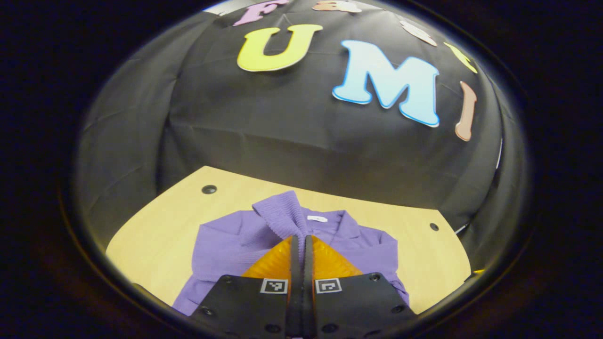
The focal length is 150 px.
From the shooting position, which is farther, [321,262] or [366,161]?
[366,161]

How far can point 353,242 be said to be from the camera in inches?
12.67

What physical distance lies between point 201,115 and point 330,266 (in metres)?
0.732

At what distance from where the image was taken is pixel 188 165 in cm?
65.9

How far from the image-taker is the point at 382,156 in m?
0.460

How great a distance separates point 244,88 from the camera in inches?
17.76

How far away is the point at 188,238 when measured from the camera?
25.0 centimetres

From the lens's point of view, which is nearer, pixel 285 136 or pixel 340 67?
pixel 340 67

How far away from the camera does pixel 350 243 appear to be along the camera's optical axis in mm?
318

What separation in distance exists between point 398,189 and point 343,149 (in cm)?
29.0

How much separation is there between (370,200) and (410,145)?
0.287 metres

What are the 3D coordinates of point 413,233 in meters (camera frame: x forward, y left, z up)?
(0.347, -0.362, -0.223)

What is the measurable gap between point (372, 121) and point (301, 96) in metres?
0.242

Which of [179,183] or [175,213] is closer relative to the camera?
[175,213]

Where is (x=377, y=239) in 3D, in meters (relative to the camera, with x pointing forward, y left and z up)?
(0.327, -0.200, -0.201)

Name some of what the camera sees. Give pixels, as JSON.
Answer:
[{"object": "sleeve", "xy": [281, 213]}]

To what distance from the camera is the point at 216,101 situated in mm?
482

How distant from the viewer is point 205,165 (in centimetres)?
60.4
